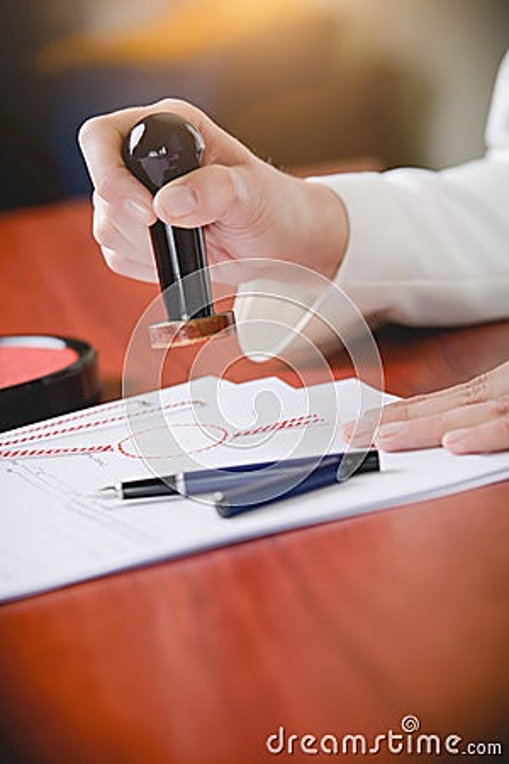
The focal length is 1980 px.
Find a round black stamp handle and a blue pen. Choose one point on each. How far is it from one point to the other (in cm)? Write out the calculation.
Round black stamp handle: at (172, 243), depth ≈ 85.8 cm
Blue pen: at (229, 477), depth ≈ 79.9 cm
Difference in the image plane ≈ 10.2 cm
Depth difference = 85.8 - 79.9 = 5.9 cm
Distance = sqrt(difference in the image plane^2 + depth difference^2) = sqrt(10.2^2 + 5.9^2) = 11.8 cm
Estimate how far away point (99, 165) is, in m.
0.895
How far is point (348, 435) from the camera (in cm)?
84.9
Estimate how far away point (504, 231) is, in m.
1.091
